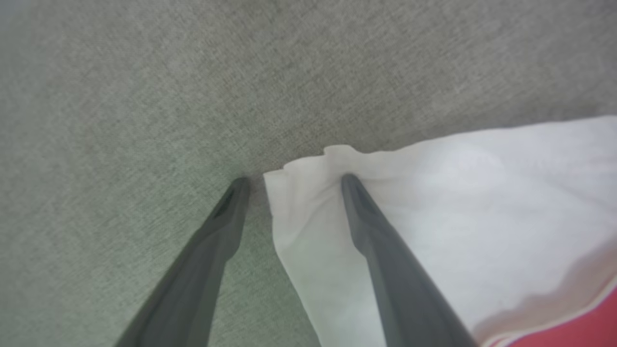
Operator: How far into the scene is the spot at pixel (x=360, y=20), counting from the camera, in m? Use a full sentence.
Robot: The distance from the camera to the spot at pixel (x=360, y=20) is 0.079 meters.
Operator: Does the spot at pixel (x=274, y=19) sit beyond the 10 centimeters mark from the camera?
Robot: No
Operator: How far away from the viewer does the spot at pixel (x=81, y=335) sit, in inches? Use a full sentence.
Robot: The camera sees the spot at pixel (x=81, y=335) at a depth of 4.0 inches.
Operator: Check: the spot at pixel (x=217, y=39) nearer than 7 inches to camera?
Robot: Yes
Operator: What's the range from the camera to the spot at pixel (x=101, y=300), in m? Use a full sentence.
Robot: The distance between the lens and the spot at pixel (x=101, y=300) is 0.102 meters.
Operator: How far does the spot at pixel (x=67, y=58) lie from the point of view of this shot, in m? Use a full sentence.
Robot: From the lens, the spot at pixel (x=67, y=58) is about 0.081 meters away.
